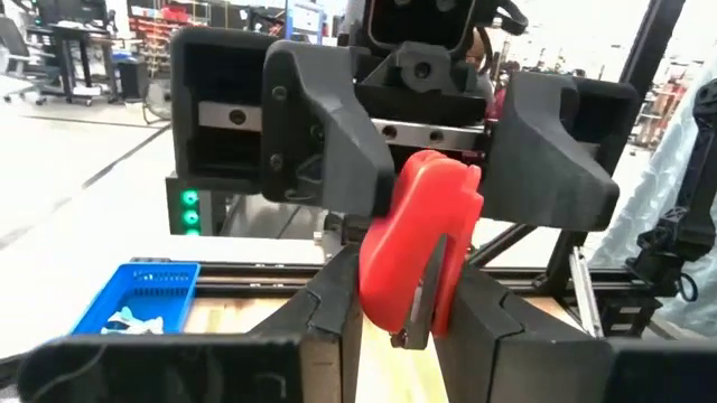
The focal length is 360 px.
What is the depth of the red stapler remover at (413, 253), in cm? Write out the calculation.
True size: about 4.0 cm
Edges: (391, 332), (442, 155)
Size in the image = sqrt((442 - 391)^2 + (332 - 155)^2) = 184 px
Distance from the camera = focal length * true size / size in the image = 360 * 4.0 / 184 = 7.8 cm
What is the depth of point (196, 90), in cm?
13.6
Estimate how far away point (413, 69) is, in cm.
15.4
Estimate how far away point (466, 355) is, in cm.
7.2
